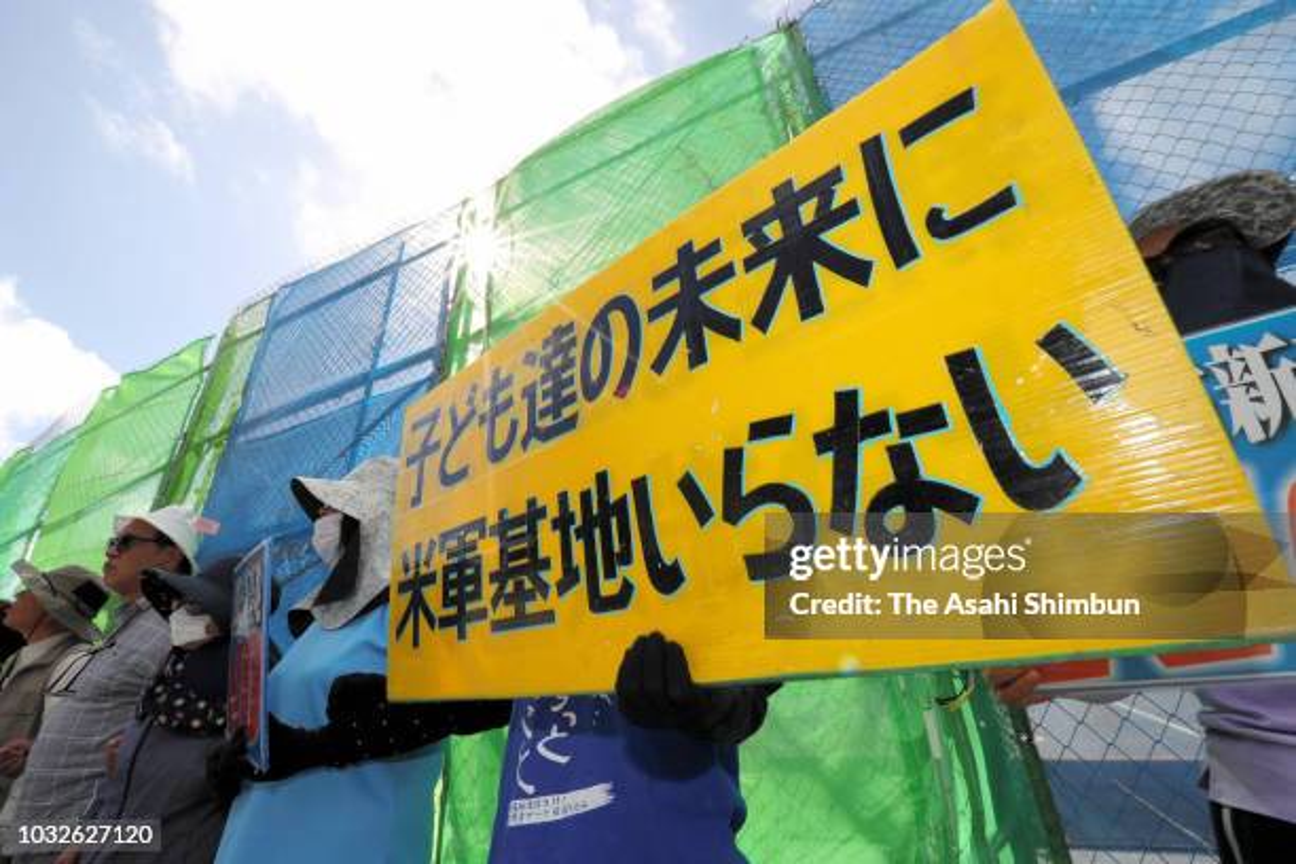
Q: Longest visible extent of the hat with neck flap located at x=358, y=549 in m? No need to be exact. Number only.
A: 0.4
Q: Estimate how far from the lens the hat with neck flap located at x=358, y=549 is. Measure in m. No need to be exact. Number only.
A: 1.7
